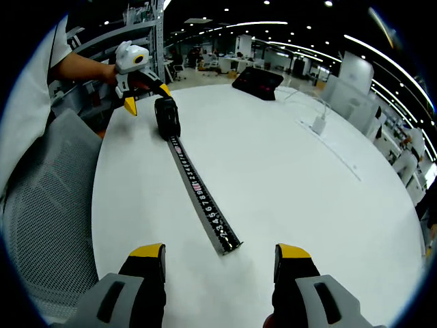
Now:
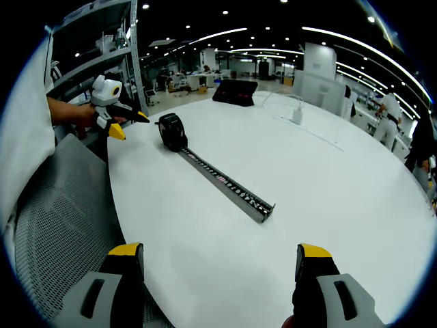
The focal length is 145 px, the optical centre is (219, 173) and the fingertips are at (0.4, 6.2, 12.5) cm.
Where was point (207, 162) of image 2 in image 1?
[191, 161]
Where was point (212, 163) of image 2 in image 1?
[196, 162]
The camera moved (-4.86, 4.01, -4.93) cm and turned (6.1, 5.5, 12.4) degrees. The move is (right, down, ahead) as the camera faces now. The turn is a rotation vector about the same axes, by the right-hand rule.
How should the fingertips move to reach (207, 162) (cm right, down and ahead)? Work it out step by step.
In image 1: (191, 161)
Lens distortion: small
Without the rotation = (191, 161) rotated by (-6.1, -5.5, -12.4) degrees = (176, 184)
Disparity in x = 176 - 207 = -31 px
Pixels from centre = 176 - 219 = -43 px
Depth = (focal length × move right - pixels from centre × move ahead) / disparity = (145 × (-4.86) - (-43) × (-4.93)) / (-31) = (-704.7 - 211.99) / (-31) = -916.69 / (-31) = 29.6 cm
Right of the camera = (x - centre x) × depth / focal length = (207 - 219) × 29.6 / 145 = -2.4 cm
Down from the camera = (y - centre y) × depth / focal length = (162 - 173) × 29.6 / 145 = -2.2 cm
Offset = (right, down, depth) - fingertips = (-2.4, -2.2, 29.6) - (0.4, 6.2, 12.5) = (-2.8, -8.4, 17.1) cm
If I closed now, would that point be between the fingertips? no
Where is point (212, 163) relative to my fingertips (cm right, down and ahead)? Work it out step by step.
In image 1: (196, 162)
Lens distortion: small
Without the rotation = (196, 162) rotated by (-6.1, -5.5, -12.4) degrees = (181, 184)
Disparity in x = 181 - 212 = -31 px
Pixels from centre = 181 - 219 = -38 px
Depth = (focal length × move right - pixels from centre × move ahead) / disparity = (145 × (-4.86) - (-38) × (-4.93)) / (-31) = (-704.7 - 187.34) / (-31) = -892.04 / (-31) = 28.8 cm
Right of the camera = (x - centre x) × depth / focal length = (212 - 219) × 28.8 / 145 = -1.4 cm
Down from the camera = (y - centre y) × depth / focal length = (163 - 173) × 28.8 / 145 = -2.0 cm
Offset = (right, down, depth) - fingertips = (-1.4, -2.0, 28.8) - (0.4, 6.2, 12.5) = (-1.8, -8.2, 16.3) cm
If I closed now, would that point be between the fingertips? no
